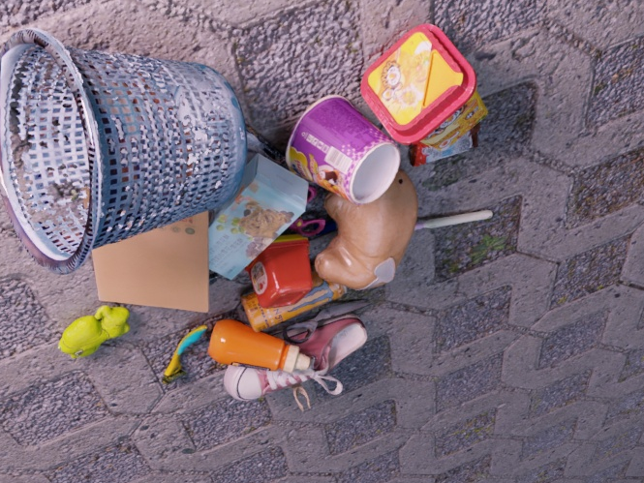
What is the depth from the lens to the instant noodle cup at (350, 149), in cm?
104.3
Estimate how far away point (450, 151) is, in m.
1.16
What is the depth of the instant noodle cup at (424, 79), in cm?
104.0
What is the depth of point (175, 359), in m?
1.30
